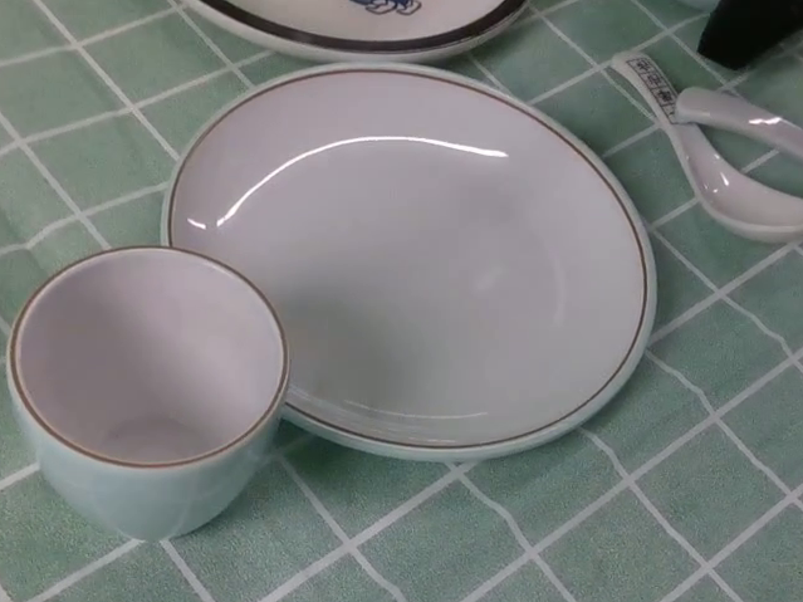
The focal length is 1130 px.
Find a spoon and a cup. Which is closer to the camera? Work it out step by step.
Spoon: pixel (768, 216), depth ≈ 45.2 cm
Cup: pixel (148, 355), depth ≈ 35.3 cm
Comparison: 35.3 < 45.2
Closer to the camera: cup
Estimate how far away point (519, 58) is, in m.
0.504
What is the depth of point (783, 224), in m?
0.446
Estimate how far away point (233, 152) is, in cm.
42.0
